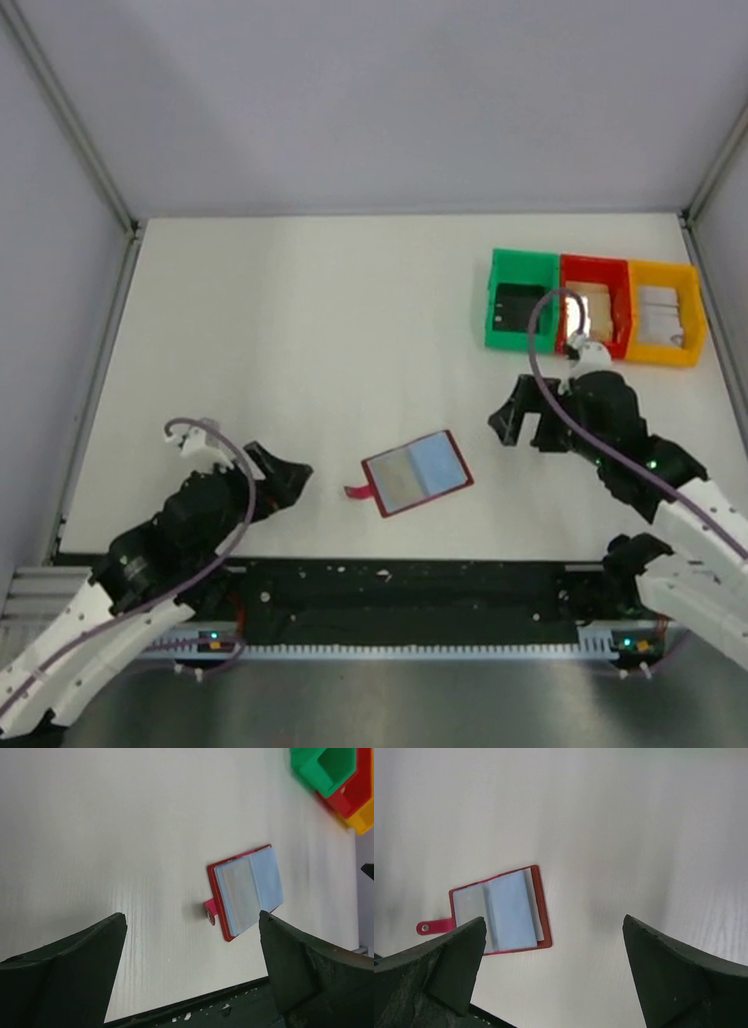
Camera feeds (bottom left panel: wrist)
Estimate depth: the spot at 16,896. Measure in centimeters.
Estimated at 16.3 cm.
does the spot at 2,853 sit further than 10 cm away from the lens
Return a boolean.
True
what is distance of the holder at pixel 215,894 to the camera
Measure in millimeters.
Around 287 mm.
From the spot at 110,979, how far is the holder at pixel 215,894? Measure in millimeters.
Looks like 186 mm.
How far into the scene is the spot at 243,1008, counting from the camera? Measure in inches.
Depth: 12.3 in.
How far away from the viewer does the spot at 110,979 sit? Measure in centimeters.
12.2 cm.
